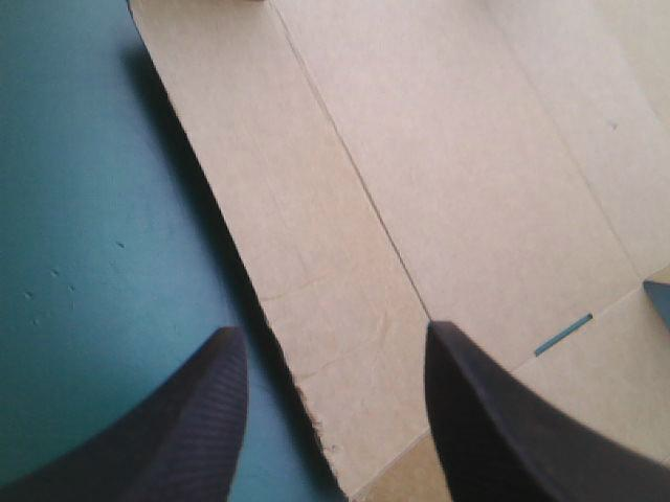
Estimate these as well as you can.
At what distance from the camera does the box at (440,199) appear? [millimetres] Approx. 328 millimeters
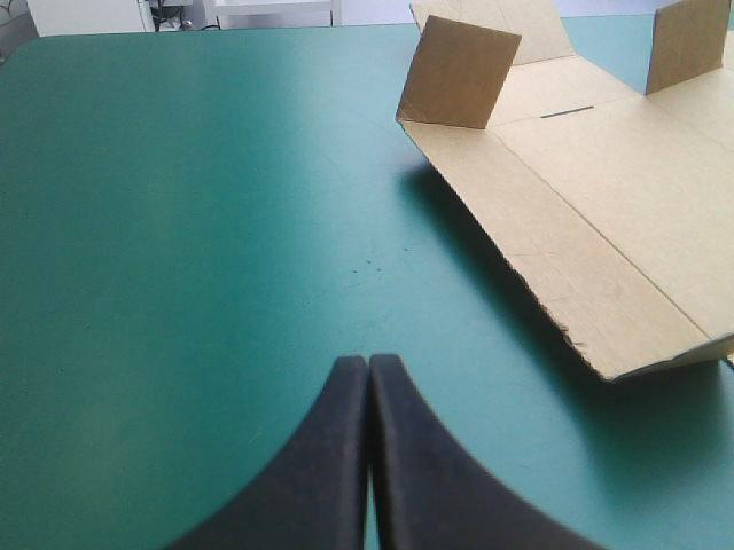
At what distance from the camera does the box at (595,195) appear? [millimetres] Approx. 427 millimeters
